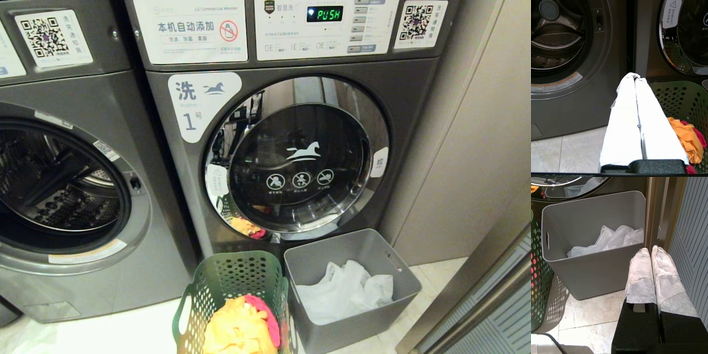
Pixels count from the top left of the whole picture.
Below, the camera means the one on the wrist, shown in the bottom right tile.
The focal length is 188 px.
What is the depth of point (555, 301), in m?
0.764
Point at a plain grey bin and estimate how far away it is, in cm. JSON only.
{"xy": [593, 272], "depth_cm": 61.6}
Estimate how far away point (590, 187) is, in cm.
65.8
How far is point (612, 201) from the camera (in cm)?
71.5
